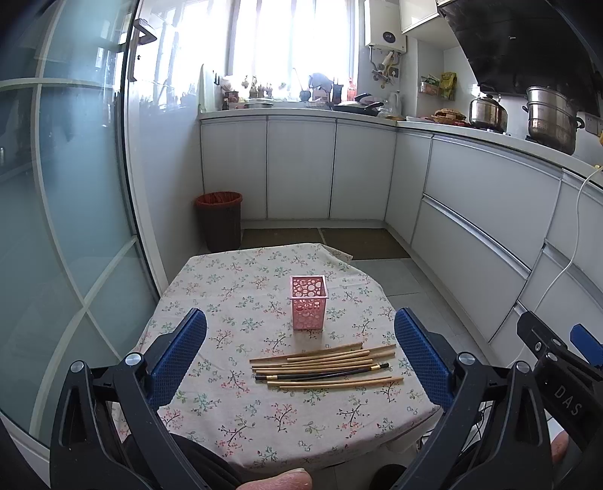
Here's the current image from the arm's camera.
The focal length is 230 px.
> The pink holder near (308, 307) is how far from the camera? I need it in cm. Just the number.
45.4
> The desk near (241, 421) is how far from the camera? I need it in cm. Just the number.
29.2
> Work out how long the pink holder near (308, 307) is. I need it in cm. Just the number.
12.2
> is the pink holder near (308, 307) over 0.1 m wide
No.
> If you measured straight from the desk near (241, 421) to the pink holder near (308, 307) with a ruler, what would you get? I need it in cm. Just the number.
25.8
